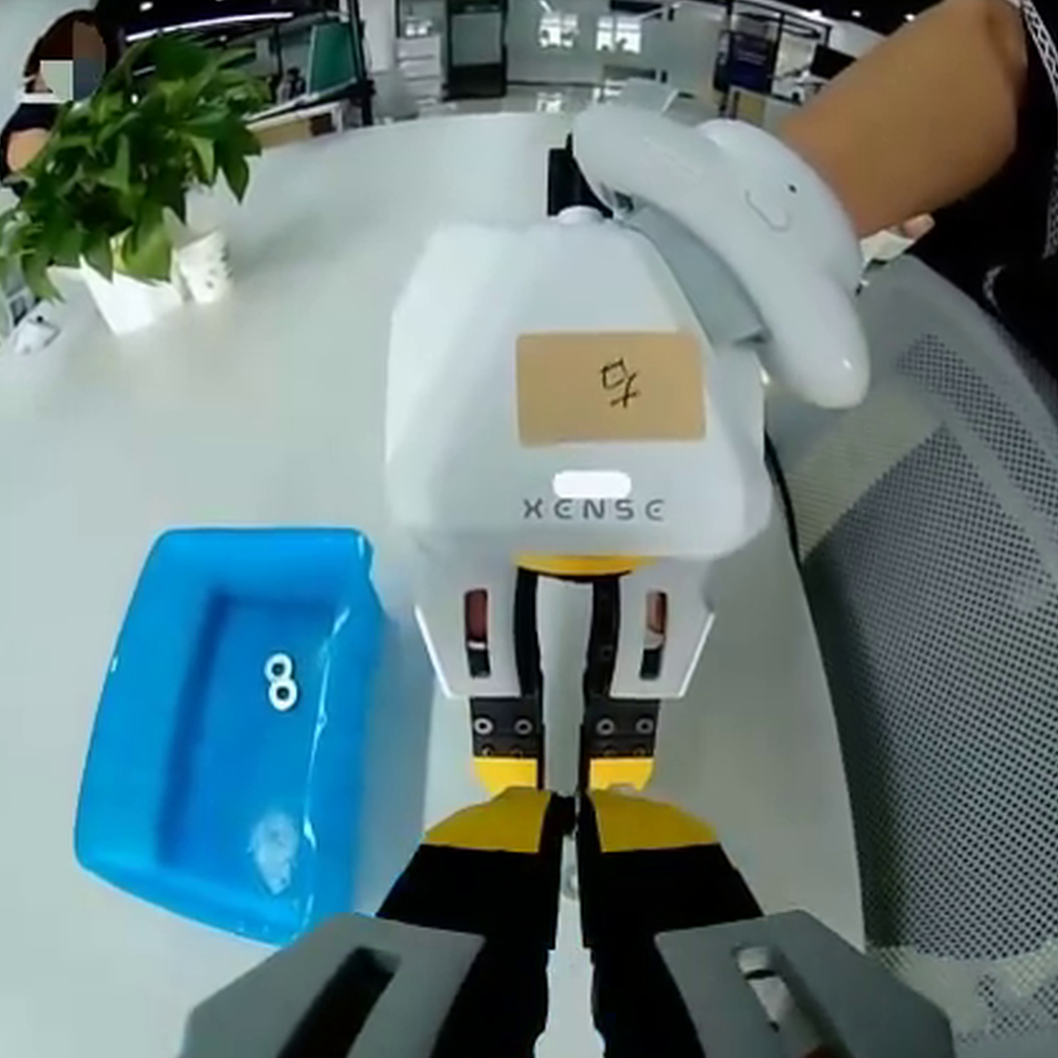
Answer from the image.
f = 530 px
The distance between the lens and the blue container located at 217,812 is 7.1 in.
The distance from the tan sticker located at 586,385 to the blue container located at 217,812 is 9.5 in.
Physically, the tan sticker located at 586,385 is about 1.0 in in length.
